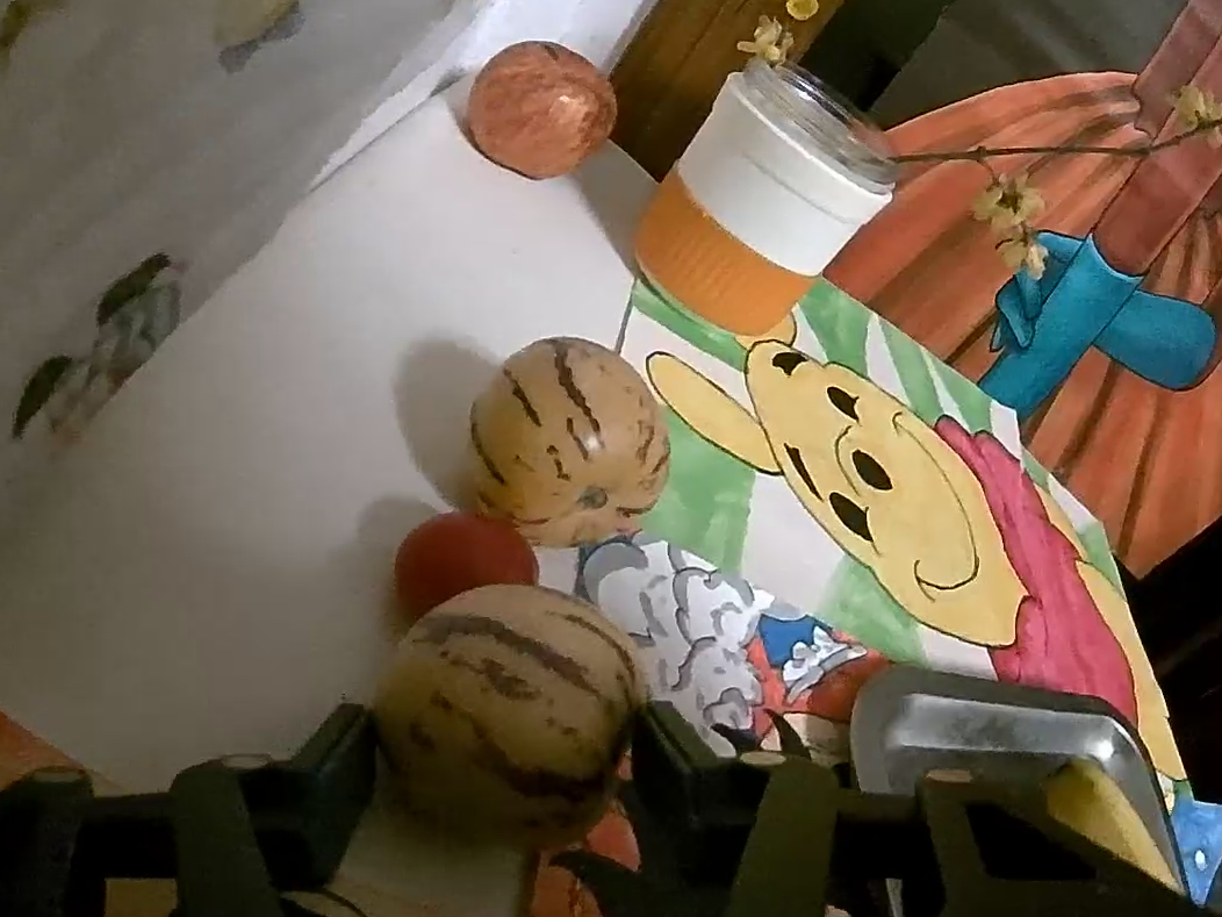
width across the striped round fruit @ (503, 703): 4.3cm
